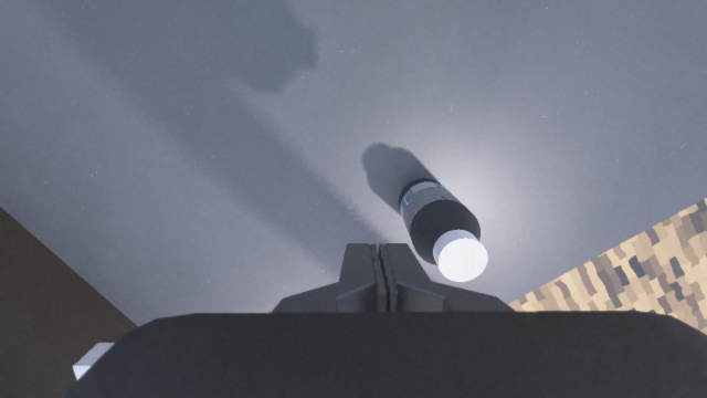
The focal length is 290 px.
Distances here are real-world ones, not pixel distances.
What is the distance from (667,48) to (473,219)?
0.231 m

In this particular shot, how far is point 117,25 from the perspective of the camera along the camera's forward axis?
24.3 centimetres

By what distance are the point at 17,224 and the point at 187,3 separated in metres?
0.460

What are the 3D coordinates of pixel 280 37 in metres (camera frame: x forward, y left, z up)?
(0.243, 0.062, 0.137)

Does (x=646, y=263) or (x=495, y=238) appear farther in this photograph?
(x=646, y=263)

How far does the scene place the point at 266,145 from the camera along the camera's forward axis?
0.888 feet

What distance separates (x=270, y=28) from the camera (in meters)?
0.241

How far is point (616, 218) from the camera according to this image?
0.940ft

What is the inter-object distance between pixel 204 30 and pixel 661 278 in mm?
1587

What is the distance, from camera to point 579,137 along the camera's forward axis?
0.864 ft

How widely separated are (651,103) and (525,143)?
0.359ft

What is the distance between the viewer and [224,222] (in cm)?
29.5

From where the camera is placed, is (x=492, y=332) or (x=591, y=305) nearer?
(x=492, y=332)

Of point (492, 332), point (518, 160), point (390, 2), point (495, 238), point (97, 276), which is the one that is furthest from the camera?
point (97, 276)

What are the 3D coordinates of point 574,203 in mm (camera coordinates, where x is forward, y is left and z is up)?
(283, -218, -5)

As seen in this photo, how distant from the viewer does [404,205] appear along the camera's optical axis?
9.95 inches

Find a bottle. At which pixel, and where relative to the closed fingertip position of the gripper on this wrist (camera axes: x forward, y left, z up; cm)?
(442, 230), offset (8.9, -5.0, 0.4)

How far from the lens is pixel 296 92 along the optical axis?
25.6 centimetres
